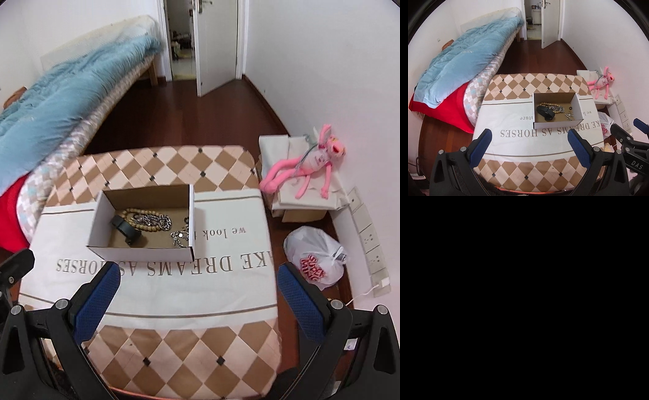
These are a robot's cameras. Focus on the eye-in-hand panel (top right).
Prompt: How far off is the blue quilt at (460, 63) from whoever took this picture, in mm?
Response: Somewhere near 389 mm.

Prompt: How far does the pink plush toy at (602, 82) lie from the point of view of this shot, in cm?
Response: Roughly 69.3 cm.

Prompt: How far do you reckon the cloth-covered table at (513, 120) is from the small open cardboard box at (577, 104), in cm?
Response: It's about 26.5 cm.

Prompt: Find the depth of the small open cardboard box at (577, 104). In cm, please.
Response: Roughly 32.5 cm.

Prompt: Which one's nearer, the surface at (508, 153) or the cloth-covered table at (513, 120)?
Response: The surface at (508, 153) is closer to the camera.

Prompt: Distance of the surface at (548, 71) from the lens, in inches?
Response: I'd estimate 48.2 in.

